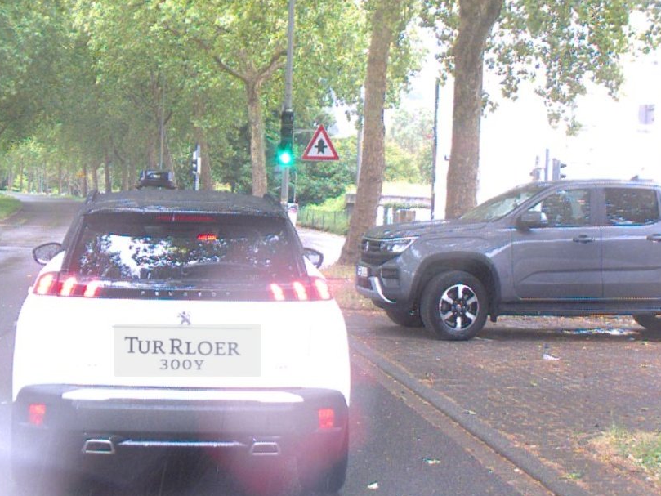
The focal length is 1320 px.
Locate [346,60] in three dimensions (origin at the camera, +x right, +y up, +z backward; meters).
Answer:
(0.54, 6.03, -44.60)

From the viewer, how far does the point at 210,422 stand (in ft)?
20.7

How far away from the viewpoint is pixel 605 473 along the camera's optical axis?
7.70 metres

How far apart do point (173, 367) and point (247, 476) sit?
0.60 metres

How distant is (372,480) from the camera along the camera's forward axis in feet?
21.0

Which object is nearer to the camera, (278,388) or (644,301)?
(278,388)

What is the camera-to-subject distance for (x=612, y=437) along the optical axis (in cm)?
860

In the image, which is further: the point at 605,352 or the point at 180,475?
the point at 605,352

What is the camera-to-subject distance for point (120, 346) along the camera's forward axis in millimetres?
6254

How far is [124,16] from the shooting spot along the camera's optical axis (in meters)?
47.9

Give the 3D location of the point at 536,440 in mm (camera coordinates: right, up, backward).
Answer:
(1326, -1187, -8767)

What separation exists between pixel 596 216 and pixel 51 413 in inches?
406

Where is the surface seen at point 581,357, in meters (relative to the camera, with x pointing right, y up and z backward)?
(2.53, -1.06, -13.74)

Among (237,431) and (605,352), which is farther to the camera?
(605,352)

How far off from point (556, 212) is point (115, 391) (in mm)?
11408

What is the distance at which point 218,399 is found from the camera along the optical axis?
245 inches

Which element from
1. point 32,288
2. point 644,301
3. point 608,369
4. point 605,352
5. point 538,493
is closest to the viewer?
point 32,288

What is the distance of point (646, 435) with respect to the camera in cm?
883

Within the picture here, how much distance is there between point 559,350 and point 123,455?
8781mm

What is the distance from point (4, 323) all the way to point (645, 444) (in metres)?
4.19

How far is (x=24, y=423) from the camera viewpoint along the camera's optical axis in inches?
246

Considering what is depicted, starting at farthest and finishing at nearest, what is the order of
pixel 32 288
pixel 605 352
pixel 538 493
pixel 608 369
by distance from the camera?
1. pixel 605 352
2. pixel 608 369
3. pixel 538 493
4. pixel 32 288

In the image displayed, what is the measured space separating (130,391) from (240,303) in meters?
0.66
